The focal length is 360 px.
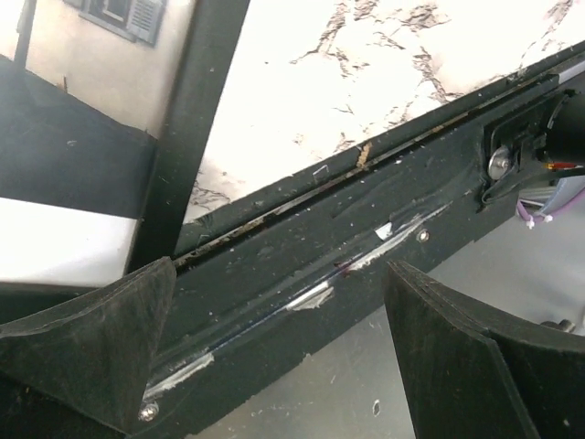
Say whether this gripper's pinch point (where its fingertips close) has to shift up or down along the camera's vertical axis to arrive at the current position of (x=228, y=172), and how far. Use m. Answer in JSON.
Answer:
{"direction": "up", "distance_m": 0.047}

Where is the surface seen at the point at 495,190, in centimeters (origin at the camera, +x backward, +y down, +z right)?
(-32.7, -3.1, 18.5)

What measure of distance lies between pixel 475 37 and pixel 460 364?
25.9cm

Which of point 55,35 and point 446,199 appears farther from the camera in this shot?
point 446,199

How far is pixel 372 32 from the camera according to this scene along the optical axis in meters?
0.211

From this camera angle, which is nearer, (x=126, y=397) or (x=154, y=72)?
(x=126, y=397)

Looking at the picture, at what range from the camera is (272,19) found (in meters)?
0.179

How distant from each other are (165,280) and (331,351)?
19.9 cm

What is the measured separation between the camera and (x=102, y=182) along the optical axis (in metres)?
0.165

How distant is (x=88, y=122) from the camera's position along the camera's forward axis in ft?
0.504

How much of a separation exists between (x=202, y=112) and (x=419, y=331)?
13.7 cm

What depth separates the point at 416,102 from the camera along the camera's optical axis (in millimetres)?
249

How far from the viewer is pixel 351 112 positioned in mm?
224

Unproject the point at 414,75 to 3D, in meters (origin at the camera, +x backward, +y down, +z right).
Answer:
(-0.240, -0.100, 0.081)

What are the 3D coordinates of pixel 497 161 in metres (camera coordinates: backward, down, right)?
(-0.313, -0.055, 0.179)

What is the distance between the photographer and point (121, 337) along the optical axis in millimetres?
101

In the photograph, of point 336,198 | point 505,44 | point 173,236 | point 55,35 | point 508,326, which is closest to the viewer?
point 508,326

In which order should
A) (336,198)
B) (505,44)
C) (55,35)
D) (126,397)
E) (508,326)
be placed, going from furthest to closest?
(505,44) → (336,198) → (55,35) → (126,397) → (508,326)

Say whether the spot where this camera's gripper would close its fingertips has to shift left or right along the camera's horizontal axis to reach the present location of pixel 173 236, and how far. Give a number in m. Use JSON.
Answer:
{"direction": "left", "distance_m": 0.058}

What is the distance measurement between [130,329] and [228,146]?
112 millimetres

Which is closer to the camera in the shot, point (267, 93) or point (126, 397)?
point (126, 397)

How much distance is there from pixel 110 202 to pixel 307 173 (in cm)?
11.4

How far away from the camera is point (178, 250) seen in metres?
0.201

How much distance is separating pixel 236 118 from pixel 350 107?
0.076 meters

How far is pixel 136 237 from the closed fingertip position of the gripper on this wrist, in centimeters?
8.1

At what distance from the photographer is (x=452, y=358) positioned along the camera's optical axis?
85 millimetres

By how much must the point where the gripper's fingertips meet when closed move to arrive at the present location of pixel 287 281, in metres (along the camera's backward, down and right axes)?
(-0.098, 0.021, 0.001)
